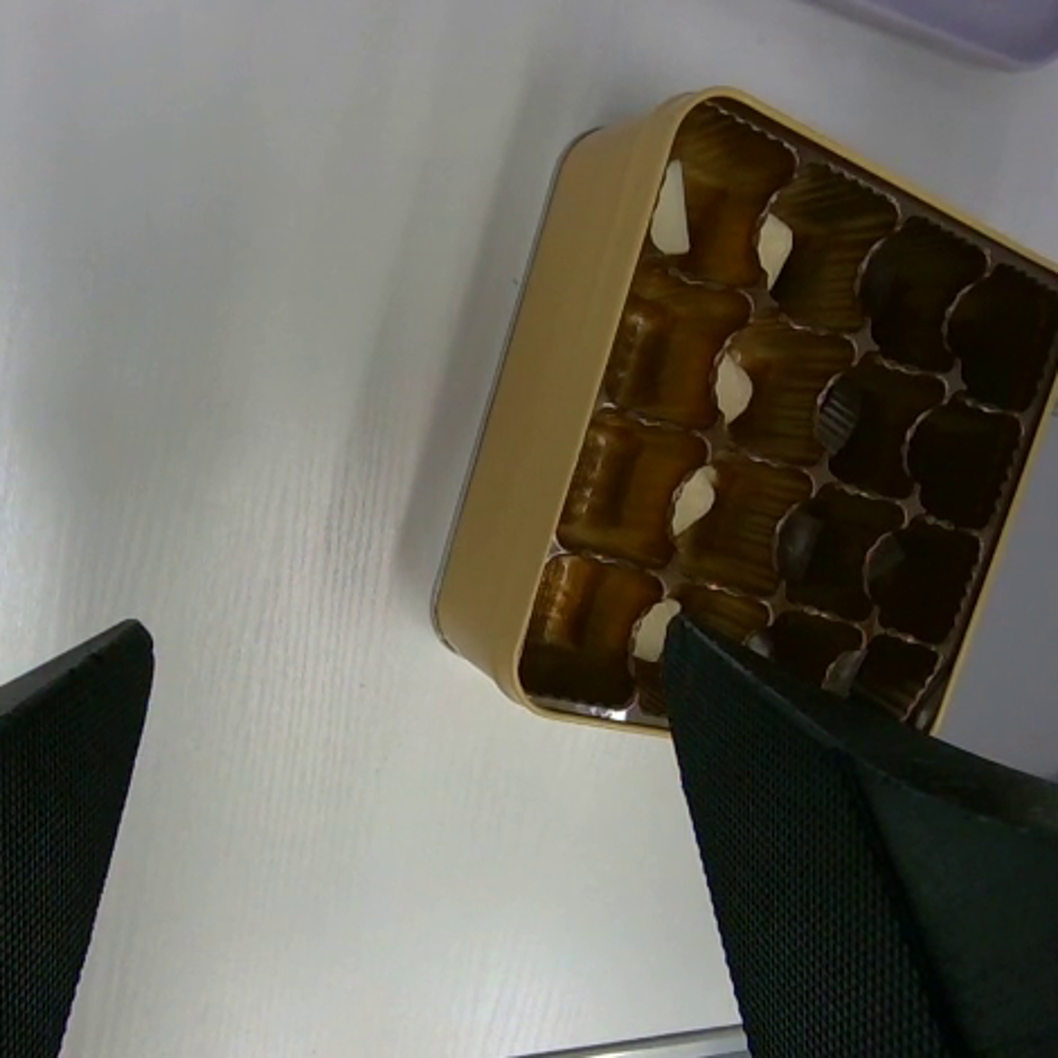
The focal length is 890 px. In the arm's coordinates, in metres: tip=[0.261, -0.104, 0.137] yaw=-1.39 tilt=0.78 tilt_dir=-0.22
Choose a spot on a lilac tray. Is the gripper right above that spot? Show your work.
Lilac tray: pixel (993, 21)
Spot straight below the gripper: (250, 517)
Offset right in the picture ≈ 0.281 m
Offset up in the picture ≈ 0.172 m
Picture right, in the arm's axes = (cos(yaw), sin(yaw)) = (cos(-1.39), sin(-1.39)) = (0.180, -0.984)
Picture up, in the arm's axes = (-sin(yaw), cos(yaw)) = (0.984, 0.180)
Move = offset right × picture right + offset up × picture up = 0.281 × (0.180, -0.984) + 0.172 × (0.984, 0.180) = (0.220, -0.246) m
Goal = tip + move = (0.261, -0.104) + (0.220, -0.246) = (0.481, -0.350) m
Distance to move = √(0.220² + (-0.246)²) = 0.330 m
Lined up (within 0.02 m)? 0.330 ≥ 0.02, so no
